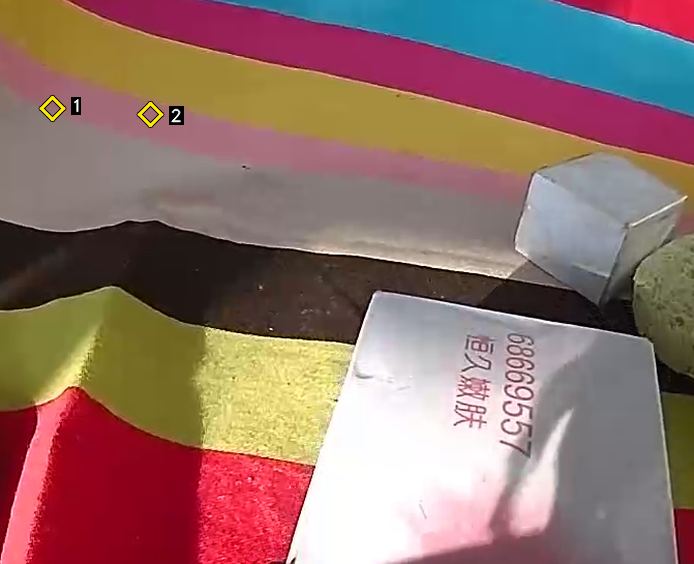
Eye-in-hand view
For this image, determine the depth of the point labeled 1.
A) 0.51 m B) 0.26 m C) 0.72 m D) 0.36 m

B) 0.26 m

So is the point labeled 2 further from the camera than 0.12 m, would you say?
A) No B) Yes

B) Yes

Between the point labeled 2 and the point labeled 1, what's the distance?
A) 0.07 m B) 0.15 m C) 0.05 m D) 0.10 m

C) 0.05 m

